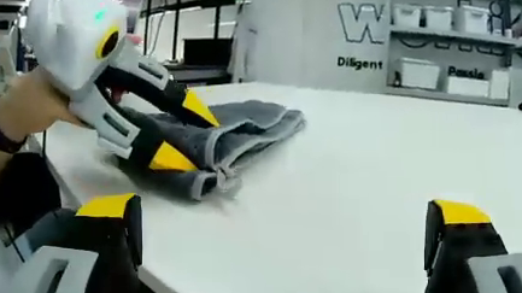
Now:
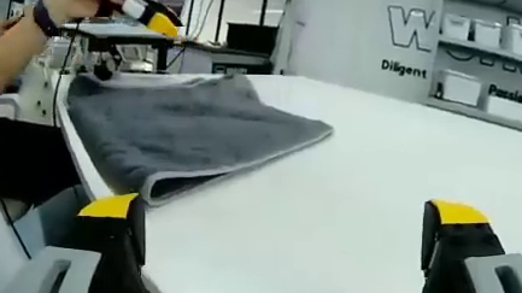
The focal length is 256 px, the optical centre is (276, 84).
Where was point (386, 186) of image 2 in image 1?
[331, 162]
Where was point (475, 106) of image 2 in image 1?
[434, 89]
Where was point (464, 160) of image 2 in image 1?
[415, 135]
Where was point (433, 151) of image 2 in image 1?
[383, 130]
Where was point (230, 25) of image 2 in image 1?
[186, 42]
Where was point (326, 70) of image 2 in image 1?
[283, 74]
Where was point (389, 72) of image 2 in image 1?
[346, 68]
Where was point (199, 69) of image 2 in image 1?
hidden
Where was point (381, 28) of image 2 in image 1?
[333, 26]
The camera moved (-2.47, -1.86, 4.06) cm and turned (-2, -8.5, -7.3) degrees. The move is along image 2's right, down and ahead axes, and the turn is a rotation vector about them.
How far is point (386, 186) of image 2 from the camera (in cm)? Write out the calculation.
In image 1: (331, 162)
Lens distortion: too large to triangulate
Estimated depth ≈ 26.5 cm
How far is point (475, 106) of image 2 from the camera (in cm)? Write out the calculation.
In image 1: (434, 89)
Lens distortion: too large to triangulate
Estimated depth ≈ 186.0 cm
